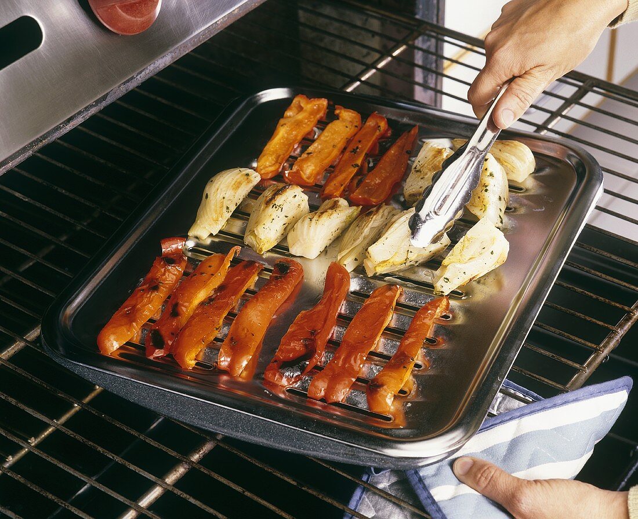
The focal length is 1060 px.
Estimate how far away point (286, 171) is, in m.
1.033
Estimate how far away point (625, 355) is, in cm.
99.9
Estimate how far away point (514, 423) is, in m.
0.854
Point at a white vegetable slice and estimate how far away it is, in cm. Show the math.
Position in the image: (399, 248)
Endpoints: (363, 261), (446, 234)
Size in the image = √((446 - 363)² + (261 - 234)²) = 87 px
True size ≈ 7.6 cm
Distance = focal length × true size / size in the image = 1060 × 7.6 / 87 = 92.6 cm
